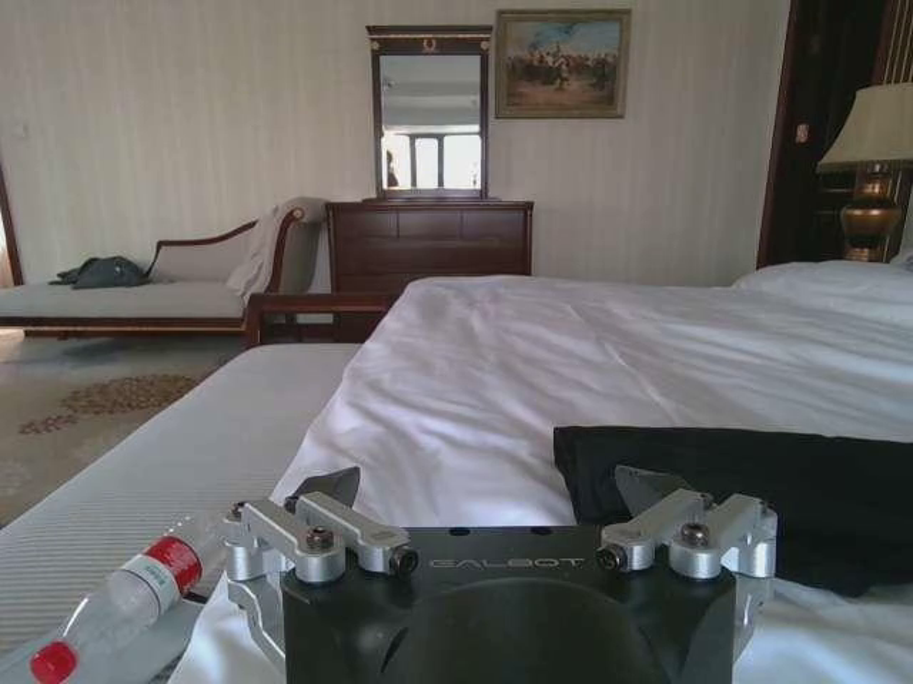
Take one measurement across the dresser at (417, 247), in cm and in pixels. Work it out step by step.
Real size ≈ 113.4 cm
Edge pixels: (330, 247), (529, 247)
Size in pixels = 529 - 330 = 199 px
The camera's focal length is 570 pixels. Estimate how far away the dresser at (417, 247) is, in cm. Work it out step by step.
Distance from the camera = focal length · real size / size in pixels = 570 · 113.4 / 199 = 324.8 cm
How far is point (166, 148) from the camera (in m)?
3.49
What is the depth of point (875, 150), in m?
2.21
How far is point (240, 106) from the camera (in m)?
3.44
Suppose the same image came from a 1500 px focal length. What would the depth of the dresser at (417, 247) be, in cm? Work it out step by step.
Distance from the camera = focal length · real size / size in pixels = 1500 · 113.4 / 199 = 854.8 cm
